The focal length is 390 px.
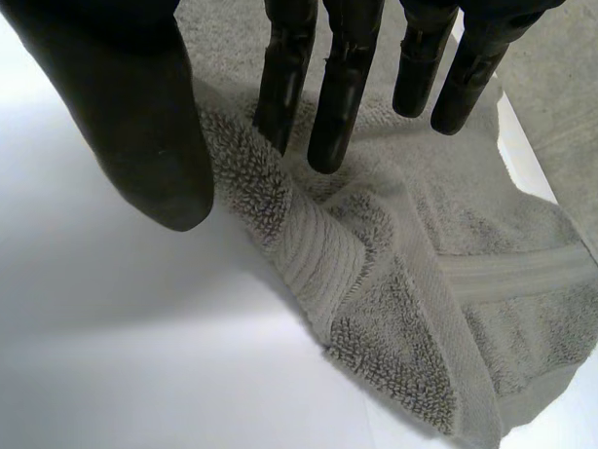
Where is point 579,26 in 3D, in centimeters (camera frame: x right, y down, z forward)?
(43.0, -30.3, 58.2)

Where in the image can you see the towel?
(426, 280)

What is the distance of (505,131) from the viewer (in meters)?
0.567

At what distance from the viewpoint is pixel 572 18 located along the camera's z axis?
1.937 feet

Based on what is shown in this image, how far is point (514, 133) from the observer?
0.590 meters

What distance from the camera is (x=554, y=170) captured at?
0.591m

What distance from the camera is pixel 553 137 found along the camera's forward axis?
596 millimetres

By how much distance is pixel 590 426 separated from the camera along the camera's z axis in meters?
0.307

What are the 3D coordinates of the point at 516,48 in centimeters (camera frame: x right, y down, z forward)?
(37.1, -30.1, 64.7)

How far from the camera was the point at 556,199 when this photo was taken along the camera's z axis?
587 mm

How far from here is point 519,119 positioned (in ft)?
2.080
